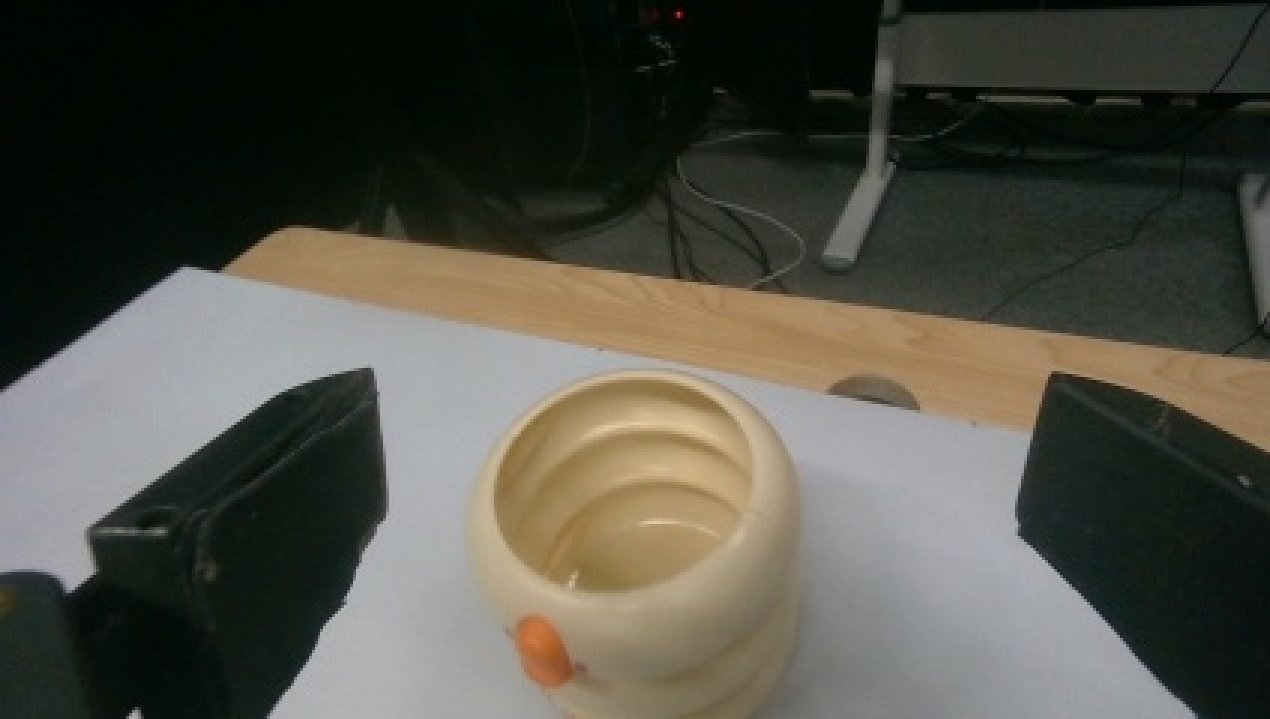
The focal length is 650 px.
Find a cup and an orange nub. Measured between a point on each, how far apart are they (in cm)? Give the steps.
Cup: pixel (633, 519), depth ≈ 25.8 cm
Orange nub: pixel (540, 645), depth ≈ 16.8 cm
Gap across the image ≈ 2.6 cm
Depth gap = 25.8 - 16.8 = 9.0 cm
Distance = sqrt(gap across the image^2 + depth gap^2) = sqrt(2.6^2 + 9.0^2) = 9.4 cm
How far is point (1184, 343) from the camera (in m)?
1.110
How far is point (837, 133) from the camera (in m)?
1.810
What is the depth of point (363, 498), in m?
0.080
